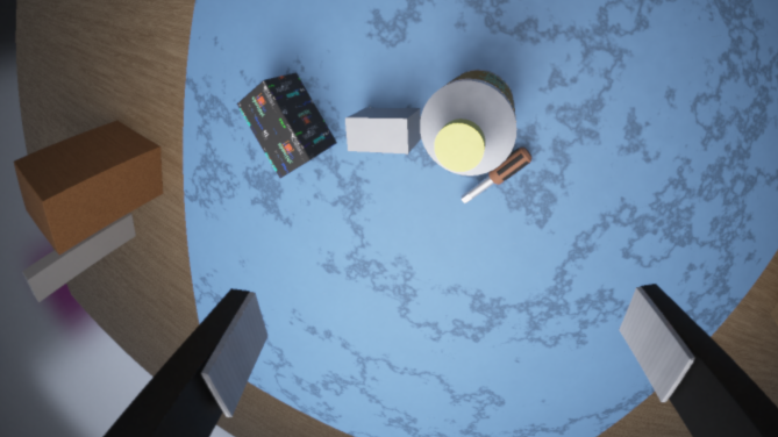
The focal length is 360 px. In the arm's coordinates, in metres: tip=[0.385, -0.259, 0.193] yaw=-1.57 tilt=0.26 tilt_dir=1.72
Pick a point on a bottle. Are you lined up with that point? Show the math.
Bottle: pixel (464, 135)
Where the gripper would land: (492, 142)
Gap right in the picture: about -0.016 m
Gap up in the picture: about 0.009 m
Picture right, in the arm's axes = (cos(yaw), sin(yaw)) = (cos(-1.57), sin(-1.57)) = (0.001, -1.000)
Picture up, in the arm's axes = (-sin(yaw), cos(yaw)) = (1.000, 0.001)
Move = gap right * picture right + gap up * picture up = -0.016 * (0.001, -1.000) + 0.009 * (1.000, 0.001) = (0.009, 0.016) m
New position = tip + move = (0.385, -0.259) + (0.009, 0.016) = (0.394, -0.243) m
Length of the move = sqrt(0.009^2 + 0.016^2) = 0.018 m
Lined up (within 0.02 m)? 0.018 < 0.02, so yes
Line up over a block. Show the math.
Block: pixel (384, 130)
Where the gripper would land: (492, 142)
Gap right in the picture: about -0.100 m
Gap up in the picture: about -0.019 m, after correcting for the viewing angle (in raw pixels, the point is above the landing spot)
Picture right, in the arm's axes = (cos(yaw), sin(yaw)) = (cos(-1.57), sin(-1.57)) = (0.001, -1.000)
Picture up, in the arm's axes = (-sin(yaw), cos(yaw)) = (1.000, 0.001)
Move = gap right * picture right + gap up * picture up = -0.100 * (0.001, -1.000) + (-0.019) * (1.000, 0.001) = (-0.019, 0.100) m
New position = tip + move = (0.385, -0.259) + (-0.019, 0.100) = (0.366, -0.159) m
Length of the move = sqrt((-0.019)^2 + 0.100^2) = 0.102 m
Lined up already (within 0.02 m)? 0.102 >= 0.02, so no
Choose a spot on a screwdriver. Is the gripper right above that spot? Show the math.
Screwdriver: pixel (501, 172)
Where the gripper would land: (492, 142)
Gap right in the picture: about 0.009 m
Gap up in the picture: about -0.061 m
Picture right, in the arm's axes = (cos(yaw), sin(yaw)) = (cos(-1.57), sin(-1.57)) = (0.001, -1.000)
Picture up, in the arm's axes = (-sin(yaw), cos(yaw)) = (1.000, 0.001)
Move = gap right * picture right + gap up * picture up = 0.009 * (0.001, -1.000) + (-0.061) * (1.000, 0.001) = (-0.061, -0.009) m
New position = tip + move = (0.385, -0.259) + (-0.061, -0.009) = (0.324, -0.268) m
Length of the move = sqrt((-0.061)^2 + (-0.009)^2) = 0.062 m
Lined up (within 0.02 m)? 0.062 >= 0.02, so no
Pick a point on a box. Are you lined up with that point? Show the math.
Box: pixel (286, 122)
Where the gripper would land: (492, 142)
Gap right in the picture: about -0.199 m
Gap up in the picture: about -0.012 m, after correcting for the viewing angle (in raw pixels, the point is above the landing spot)
Picture right, in the arm's axes = (cos(yaw), sin(yaw)) = (cos(-1.57), sin(-1.57)) = (0.001, -1.000)
Picture up, in the arm's axes = (-sin(yaw), cos(yaw)) = (1.000, 0.001)
Move = gap right * picture right + gap up * picture up = -0.199 * (0.001, -1.000) + (-0.012) * (1.000, 0.001) = (-0.012, 0.199) m
New position = tip + move = (0.385, -0.259) + (-0.012, 0.199) = (0.373, -0.060) m
Length of the move = sqrt((-0.012)^2 + 0.199^2) = 0.199 m
Lined up (within 0.02 m)? 0.199 >= 0.02, so no
